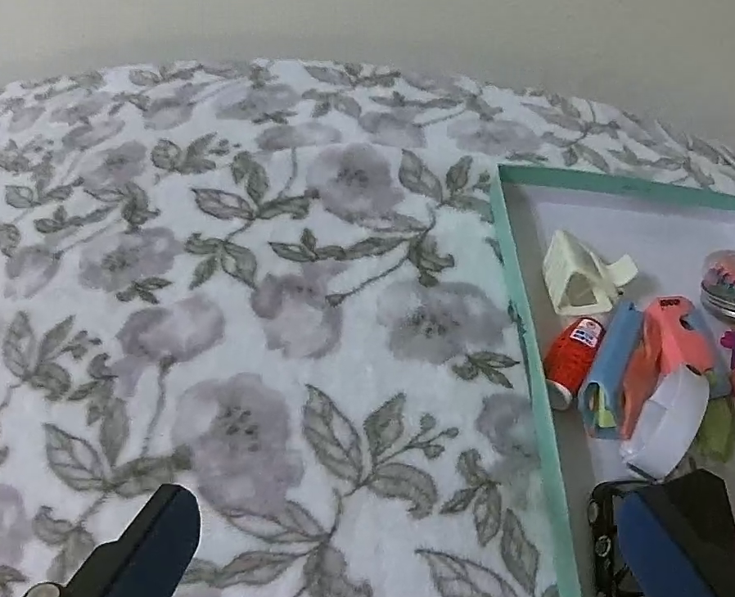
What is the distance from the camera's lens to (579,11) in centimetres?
40.0

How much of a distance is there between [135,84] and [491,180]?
15.75 inches

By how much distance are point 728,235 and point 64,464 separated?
49.1cm

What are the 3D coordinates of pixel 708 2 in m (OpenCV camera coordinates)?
(0.323, -0.304, 0.347)

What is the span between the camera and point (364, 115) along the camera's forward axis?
1.348ft

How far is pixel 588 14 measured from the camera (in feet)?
1.310

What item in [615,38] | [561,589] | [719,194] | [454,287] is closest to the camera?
[561,589]

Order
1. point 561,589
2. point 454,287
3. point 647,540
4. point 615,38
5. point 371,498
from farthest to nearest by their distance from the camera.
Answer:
point 615,38
point 454,287
point 371,498
point 561,589
point 647,540

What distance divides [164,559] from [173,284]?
0.235 meters

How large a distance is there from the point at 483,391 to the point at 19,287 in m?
0.320

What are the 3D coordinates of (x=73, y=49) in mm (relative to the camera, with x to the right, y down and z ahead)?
(-377, -324, 505)

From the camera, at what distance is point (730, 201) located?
1.072 ft

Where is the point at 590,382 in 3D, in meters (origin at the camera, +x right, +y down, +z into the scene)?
(0.106, 0.039, 0.220)

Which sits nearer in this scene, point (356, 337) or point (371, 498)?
point (371, 498)

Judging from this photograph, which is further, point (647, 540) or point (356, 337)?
point (356, 337)

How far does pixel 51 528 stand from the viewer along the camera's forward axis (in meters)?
0.201

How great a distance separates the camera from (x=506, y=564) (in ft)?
0.650

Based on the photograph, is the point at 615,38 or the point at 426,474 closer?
the point at 426,474

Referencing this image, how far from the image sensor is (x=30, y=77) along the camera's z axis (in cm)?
53.4

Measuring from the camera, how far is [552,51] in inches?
17.14

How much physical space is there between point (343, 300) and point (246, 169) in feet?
0.469

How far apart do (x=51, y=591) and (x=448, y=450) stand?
198 millimetres

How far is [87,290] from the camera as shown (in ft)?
0.971
